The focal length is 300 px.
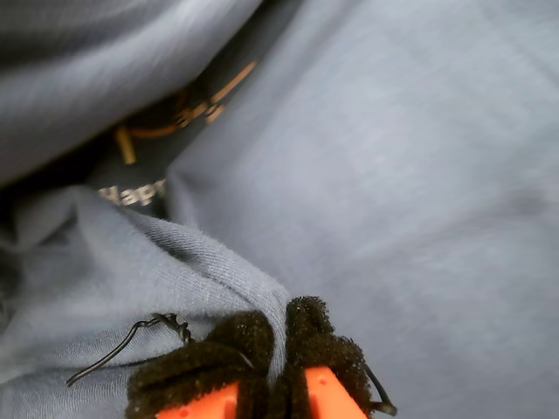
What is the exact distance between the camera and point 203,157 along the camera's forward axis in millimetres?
150

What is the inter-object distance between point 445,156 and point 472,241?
0.118ft

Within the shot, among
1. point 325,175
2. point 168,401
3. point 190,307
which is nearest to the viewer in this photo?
point 168,401

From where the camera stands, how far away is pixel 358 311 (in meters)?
0.123

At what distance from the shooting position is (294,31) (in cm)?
14.9

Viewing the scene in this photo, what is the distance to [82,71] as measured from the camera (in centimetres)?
10.4

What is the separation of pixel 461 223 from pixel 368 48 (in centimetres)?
9.2

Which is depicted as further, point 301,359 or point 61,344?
point 61,344

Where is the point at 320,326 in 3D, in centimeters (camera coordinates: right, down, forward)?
(1.9, 3.5, 8.8)

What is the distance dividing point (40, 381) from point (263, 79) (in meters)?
0.168

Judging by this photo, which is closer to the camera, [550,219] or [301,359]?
[301,359]

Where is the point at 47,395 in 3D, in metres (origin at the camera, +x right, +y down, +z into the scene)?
(-0.083, 0.075, 0.118)

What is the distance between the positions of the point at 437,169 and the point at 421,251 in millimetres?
35

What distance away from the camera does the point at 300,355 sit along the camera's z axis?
79 mm

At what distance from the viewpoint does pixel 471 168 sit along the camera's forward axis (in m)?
0.120

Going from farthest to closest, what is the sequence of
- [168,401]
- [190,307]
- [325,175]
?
[325,175] → [190,307] → [168,401]

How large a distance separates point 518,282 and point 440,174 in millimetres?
49

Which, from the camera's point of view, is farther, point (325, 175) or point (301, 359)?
point (325, 175)

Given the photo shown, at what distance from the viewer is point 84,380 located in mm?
115

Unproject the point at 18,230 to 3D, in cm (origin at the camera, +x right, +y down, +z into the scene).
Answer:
(-11.1, 1.0, 13.9)

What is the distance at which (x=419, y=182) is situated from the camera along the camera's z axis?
12.6 cm

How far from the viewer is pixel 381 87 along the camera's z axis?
13.9 centimetres

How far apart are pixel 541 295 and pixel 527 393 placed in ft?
0.114
